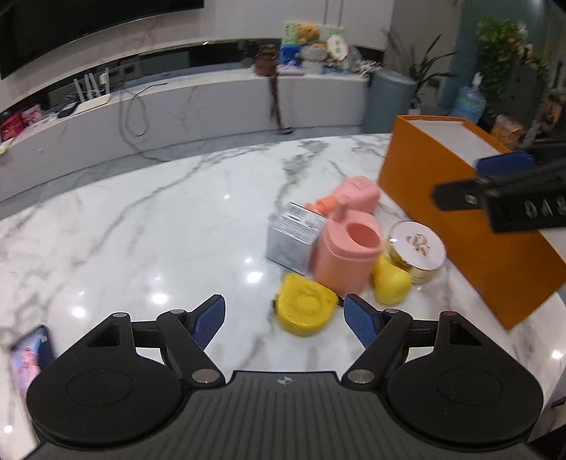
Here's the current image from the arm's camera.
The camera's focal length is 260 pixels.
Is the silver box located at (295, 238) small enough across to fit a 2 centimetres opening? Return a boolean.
False
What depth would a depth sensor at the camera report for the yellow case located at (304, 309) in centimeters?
Roughly 22.3 centimetres
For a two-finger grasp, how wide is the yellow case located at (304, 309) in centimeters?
Roughly 5.2 centimetres
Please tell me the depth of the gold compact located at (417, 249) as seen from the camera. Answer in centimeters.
Roughly 26.1 centimetres
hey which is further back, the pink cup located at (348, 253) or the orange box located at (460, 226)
The orange box
